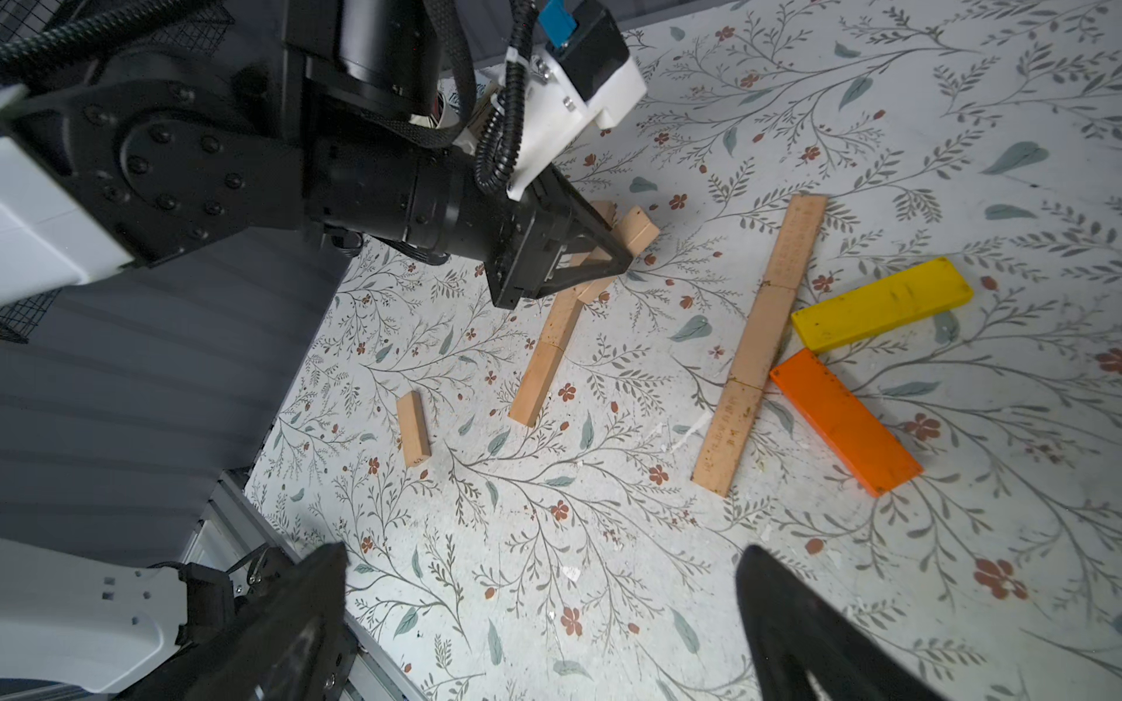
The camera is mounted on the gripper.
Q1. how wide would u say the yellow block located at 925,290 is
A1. approx. 3.1 cm

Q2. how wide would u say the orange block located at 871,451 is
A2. approx. 3.1 cm

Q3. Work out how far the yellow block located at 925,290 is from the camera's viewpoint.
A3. approx. 25.2 cm

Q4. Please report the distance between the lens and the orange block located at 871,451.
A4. approx. 23.8 cm

